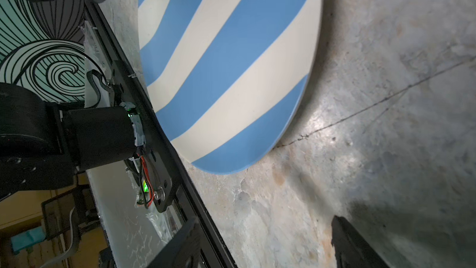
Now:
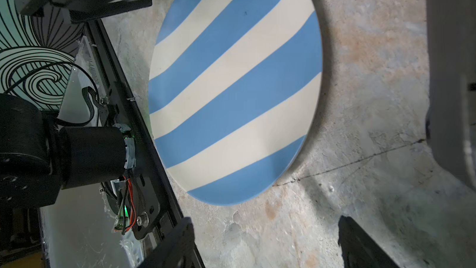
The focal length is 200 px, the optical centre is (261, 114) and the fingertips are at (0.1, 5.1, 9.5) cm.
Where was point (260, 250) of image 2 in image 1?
[272, 220]
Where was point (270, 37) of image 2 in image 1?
out of view
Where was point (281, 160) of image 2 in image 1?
[281, 114]
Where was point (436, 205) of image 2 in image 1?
out of view
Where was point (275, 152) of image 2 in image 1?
[274, 106]
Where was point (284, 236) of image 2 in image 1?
[296, 203]
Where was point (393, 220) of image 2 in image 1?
[441, 175]
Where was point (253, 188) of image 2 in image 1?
[255, 152]
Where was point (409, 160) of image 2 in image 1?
[469, 85]
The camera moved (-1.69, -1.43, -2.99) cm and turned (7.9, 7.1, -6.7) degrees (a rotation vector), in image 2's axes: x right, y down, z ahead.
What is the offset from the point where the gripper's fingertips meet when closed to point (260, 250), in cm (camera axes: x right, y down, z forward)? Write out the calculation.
In image 1: (272, 220)
Lens distortion: small
Without the rotation = (272, 220) rotated by (-7.9, -7.1, 6.7) degrees = (232, 258)
Parallax in x = 232 - 260 = -28 px
Pixels from centre = 232 - 261 = -29 px
Depth = (focal length * move right - pixels from centre * move ahead) / parallax = (200 * (-1.69) - (-29) * (-2.99)) / (-28) = (-338 - 86.71) / (-28) = -424.71 / (-28) = 15.2 cm
Right of the camera: about -0.1 cm
Down from the camera: about 9.7 cm
Offset = (right, down, depth) - fingertips = (-0.1, 9.7, 15.2) - (0.1, 5.1, 9.5) = (-0.2, 4.6, 5.7) cm
Between the fingers? no
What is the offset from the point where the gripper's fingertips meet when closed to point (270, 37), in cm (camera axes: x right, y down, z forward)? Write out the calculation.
In image 1: out of view, so can't triangulate
Depth: about 15.5 cm
Right of the camera: about 0.6 cm
Down from the camera: about -5.6 cm
Offset = (right, down, depth) - fingertips = (0.6, -5.6, 15.5) - (0.1, 5.1, 9.5) = (0.5, -10.7, 6.0) cm
Between the fingers? no
